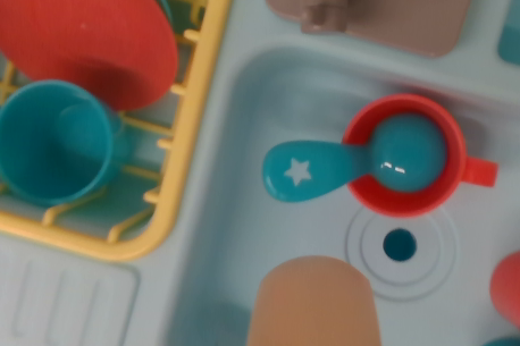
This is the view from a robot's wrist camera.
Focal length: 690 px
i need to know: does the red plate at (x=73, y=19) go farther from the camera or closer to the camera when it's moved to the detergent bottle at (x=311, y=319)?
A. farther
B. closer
B. closer
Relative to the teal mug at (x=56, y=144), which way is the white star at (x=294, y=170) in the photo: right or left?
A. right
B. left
A. right
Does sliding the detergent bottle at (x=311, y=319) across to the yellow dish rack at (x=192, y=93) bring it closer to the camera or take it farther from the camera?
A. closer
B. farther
B. farther
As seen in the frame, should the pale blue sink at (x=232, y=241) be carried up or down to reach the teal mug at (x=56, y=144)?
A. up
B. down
A. up
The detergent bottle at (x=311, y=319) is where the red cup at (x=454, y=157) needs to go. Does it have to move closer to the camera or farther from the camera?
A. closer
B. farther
A. closer
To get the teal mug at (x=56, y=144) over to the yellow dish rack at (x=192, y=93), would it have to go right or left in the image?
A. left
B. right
B. right
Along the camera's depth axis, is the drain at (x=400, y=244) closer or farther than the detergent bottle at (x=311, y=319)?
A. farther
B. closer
A. farther
